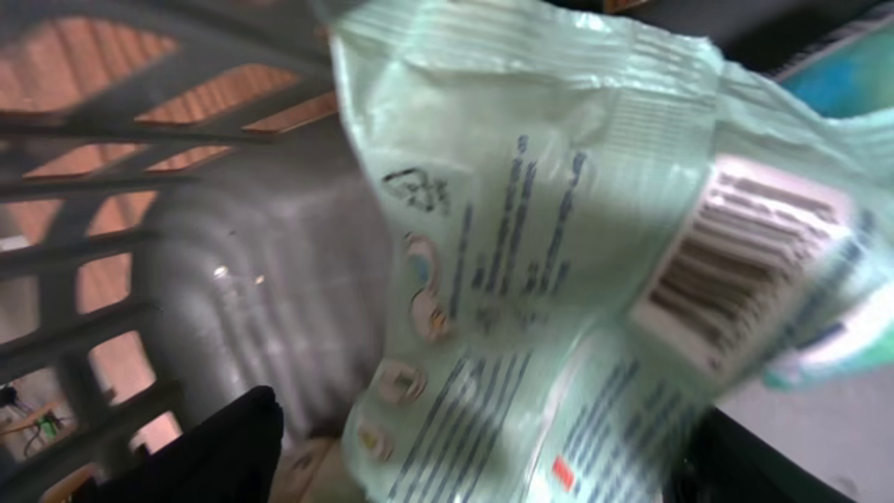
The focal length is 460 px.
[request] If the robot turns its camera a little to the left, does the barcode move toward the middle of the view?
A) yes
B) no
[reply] B)
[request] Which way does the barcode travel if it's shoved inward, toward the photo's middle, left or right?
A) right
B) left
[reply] B)
